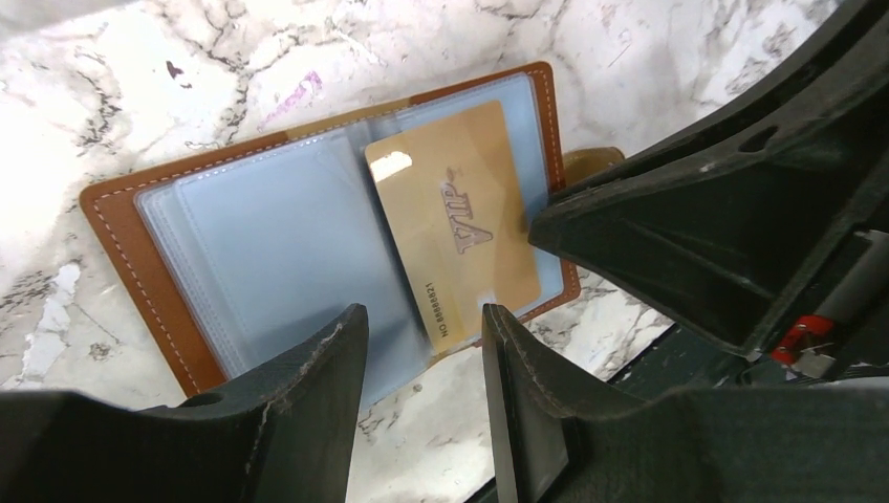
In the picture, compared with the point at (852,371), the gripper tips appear higher.
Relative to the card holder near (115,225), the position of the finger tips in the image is lower.
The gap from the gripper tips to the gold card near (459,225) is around 37 mm.
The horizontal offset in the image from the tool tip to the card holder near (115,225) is 81 mm to the left.
